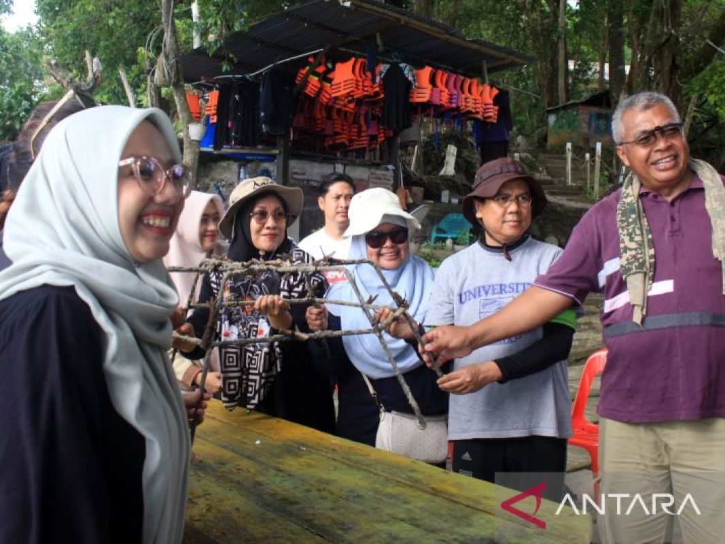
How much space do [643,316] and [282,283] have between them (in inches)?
58.6

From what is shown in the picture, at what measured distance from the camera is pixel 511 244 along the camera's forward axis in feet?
9.04

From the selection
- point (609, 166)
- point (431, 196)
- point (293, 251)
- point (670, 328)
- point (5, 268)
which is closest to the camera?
point (5, 268)

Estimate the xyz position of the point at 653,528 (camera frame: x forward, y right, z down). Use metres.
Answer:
(2.26, 0.93, 0.82)

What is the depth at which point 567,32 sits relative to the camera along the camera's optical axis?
21.8 meters

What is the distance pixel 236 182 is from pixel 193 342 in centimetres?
758

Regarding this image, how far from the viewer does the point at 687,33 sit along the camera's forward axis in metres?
13.6

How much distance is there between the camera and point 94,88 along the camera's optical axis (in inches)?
120

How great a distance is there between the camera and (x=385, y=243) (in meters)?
3.04

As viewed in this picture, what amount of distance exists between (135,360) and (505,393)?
171cm

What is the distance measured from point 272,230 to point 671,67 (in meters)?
8.62

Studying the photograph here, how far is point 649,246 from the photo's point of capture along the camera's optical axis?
2209 millimetres

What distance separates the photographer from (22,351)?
113 cm

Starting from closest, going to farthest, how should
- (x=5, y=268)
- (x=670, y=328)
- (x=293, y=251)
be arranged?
(x=5, y=268) → (x=670, y=328) → (x=293, y=251)

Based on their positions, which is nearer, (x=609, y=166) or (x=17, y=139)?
(x=17, y=139)

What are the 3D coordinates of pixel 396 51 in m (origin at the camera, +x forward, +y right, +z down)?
(8.21, 0.39, -2.54)

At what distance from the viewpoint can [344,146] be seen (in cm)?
923

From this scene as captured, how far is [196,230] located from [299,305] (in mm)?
660

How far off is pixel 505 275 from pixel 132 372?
1.75 m

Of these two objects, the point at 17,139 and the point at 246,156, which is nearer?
the point at 17,139

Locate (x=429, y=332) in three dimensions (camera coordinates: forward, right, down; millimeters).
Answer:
(2597, 243, 220)

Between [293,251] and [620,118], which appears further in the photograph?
[293,251]

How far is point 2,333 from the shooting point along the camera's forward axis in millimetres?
1151
